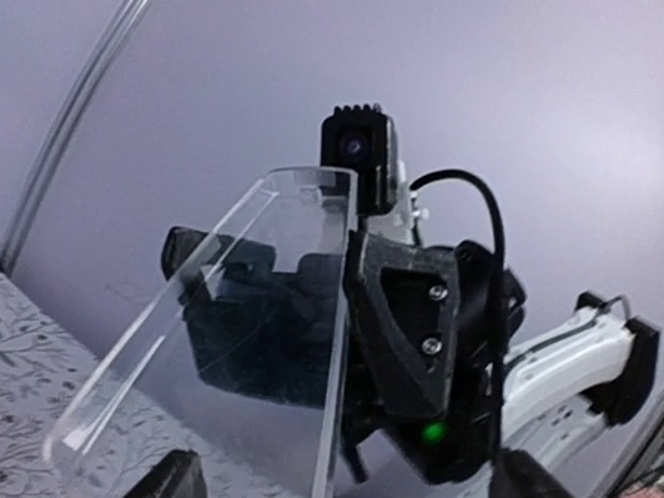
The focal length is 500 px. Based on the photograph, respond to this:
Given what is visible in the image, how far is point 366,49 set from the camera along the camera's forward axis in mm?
679

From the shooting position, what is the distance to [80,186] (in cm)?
75.6

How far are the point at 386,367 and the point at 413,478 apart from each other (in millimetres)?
617

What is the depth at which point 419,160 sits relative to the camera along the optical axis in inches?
26.52

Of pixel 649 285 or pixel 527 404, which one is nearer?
pixel 527 404

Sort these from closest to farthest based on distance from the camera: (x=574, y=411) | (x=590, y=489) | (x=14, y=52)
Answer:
1. (x=574, y=411)
2. (x=14, y=52)
3. (x=590, y=489)

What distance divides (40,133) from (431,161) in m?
0.619

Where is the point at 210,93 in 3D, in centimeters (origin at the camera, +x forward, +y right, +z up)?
(71.7, -18.3, 23.1)

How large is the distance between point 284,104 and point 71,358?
478 mm

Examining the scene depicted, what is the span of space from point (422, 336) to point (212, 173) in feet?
1.927

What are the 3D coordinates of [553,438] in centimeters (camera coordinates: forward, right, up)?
(43.9, 21.5, -18.8)

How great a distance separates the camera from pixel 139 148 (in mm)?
737

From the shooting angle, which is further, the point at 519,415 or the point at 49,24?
the point at 49,24

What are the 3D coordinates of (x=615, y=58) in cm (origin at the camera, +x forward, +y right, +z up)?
(62.1, 41.6, 27.6)

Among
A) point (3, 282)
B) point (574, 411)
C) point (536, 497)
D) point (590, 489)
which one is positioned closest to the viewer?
point (536, 497)

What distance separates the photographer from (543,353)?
38.0 cm

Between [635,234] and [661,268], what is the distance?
2.67 inches

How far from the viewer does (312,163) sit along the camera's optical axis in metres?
0.696

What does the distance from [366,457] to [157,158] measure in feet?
1.789

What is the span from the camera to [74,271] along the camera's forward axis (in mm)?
762

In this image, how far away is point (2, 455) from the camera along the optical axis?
0.405 m

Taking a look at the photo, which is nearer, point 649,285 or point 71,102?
point 649,285

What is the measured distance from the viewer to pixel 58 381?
57.8 cm
